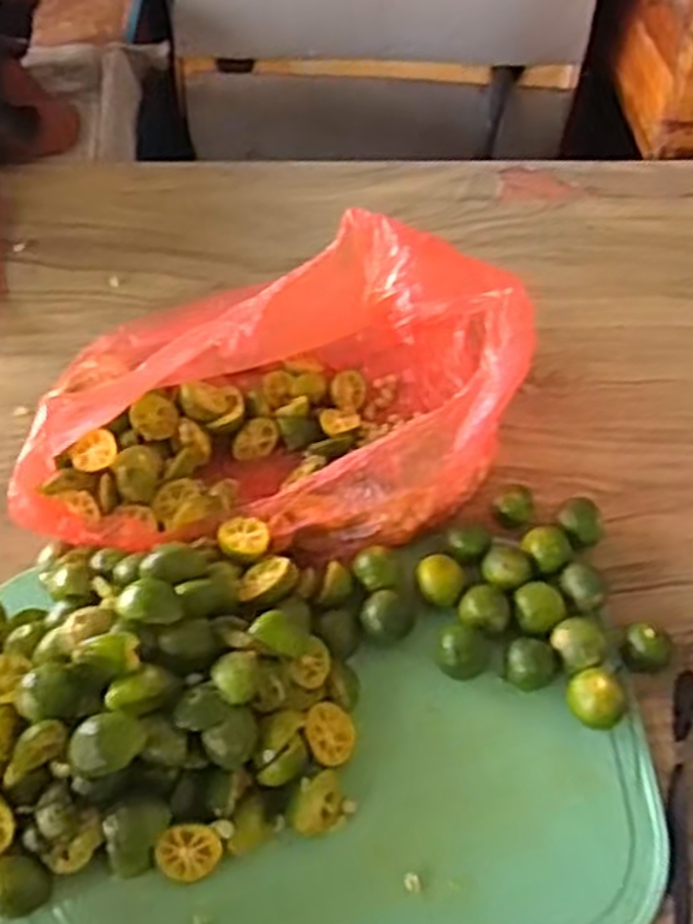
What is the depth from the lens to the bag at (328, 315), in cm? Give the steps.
Edge pixels: (20, 527), (513, 275)
Real span across the view ≈ 29.6 cm
Span in the image = √((513 - 20)² + (527 - 275)²) = 554 px
Focal length ≈ 940 px
Distance = focal length · real span / span in the image = 940 · 29.6 / 554 = 50.2 cm
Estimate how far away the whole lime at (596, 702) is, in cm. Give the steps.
Edge pixels: (596, 666), (596, 729)
Real span across the view ≈ 2.9 cm
Span in the image = 729 - 666 = 63 px
Distance = focal length · real span / span in the image = 940 · 2.9 / 63 = 43.3 cm
